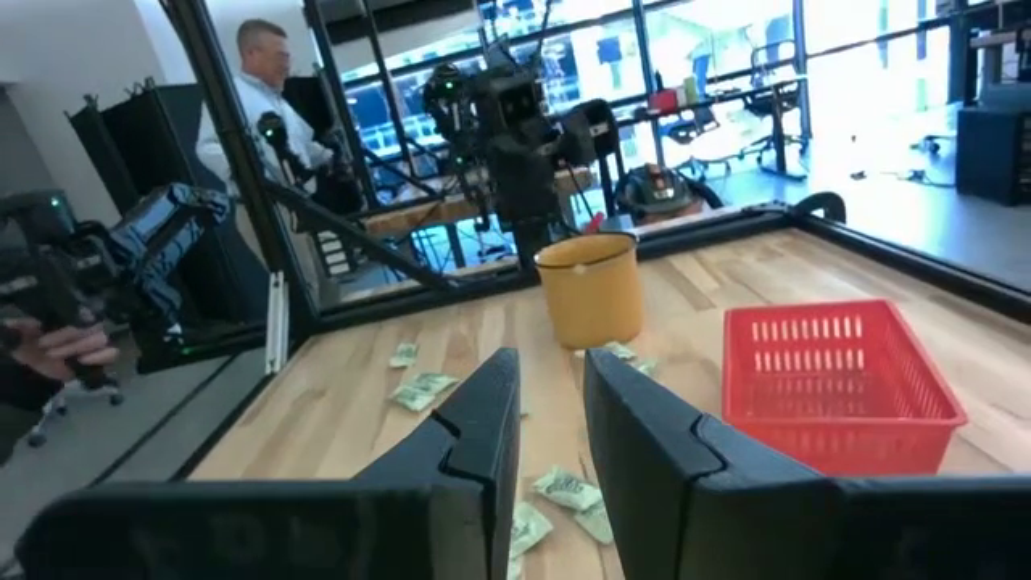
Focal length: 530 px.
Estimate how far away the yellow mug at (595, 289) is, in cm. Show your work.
Real span ≈ 9.8 cm
Opposite edges: (547, 297), (640, 282)
Apparent span = √((640 − 547)² + (297 − 282)²) = 94 px
Depth = focal length × real span ÷ apparent span = 530 × 9.8 ÷ 94 = 55.3 cm
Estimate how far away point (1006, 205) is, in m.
2.679
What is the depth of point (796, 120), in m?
4.222
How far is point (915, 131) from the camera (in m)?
3.853
